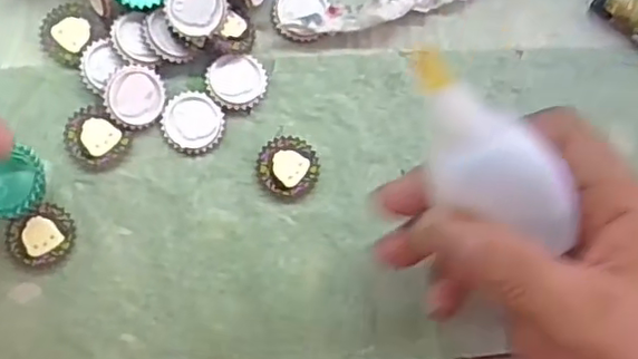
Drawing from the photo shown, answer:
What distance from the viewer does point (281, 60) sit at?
1.064 ft

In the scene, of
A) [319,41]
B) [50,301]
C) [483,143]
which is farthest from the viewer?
[319,41]

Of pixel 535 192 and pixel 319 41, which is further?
pixel 319 41

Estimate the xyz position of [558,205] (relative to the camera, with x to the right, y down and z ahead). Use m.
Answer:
(0.082, 0.009, 0.233)

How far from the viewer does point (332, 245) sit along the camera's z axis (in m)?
0.31

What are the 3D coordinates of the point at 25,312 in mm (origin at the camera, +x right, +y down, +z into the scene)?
(-125, 57, 291)

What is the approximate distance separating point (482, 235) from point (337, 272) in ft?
0.33

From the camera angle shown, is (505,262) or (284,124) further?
(284,124)

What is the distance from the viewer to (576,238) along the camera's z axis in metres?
0.24

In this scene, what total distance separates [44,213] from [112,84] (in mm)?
63

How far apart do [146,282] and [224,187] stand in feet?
0.18

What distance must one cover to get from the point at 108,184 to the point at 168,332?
71mm

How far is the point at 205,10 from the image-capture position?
29.9 cm

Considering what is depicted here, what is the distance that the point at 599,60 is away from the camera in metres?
0.34

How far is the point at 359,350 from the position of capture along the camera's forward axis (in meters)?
0.31

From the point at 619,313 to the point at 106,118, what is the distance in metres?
0.22

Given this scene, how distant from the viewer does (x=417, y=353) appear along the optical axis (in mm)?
308

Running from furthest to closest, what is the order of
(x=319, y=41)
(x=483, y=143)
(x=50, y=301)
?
(x=319, y=41)
(x=50, y=301)
(x=483, y=143)

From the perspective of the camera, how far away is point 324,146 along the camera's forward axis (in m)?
0.32

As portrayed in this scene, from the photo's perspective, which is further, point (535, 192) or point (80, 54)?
point (80, 54)

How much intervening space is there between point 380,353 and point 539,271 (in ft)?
0.35

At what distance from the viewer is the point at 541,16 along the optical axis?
0.35m

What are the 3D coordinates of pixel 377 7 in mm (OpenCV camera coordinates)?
(27, -80, 317)
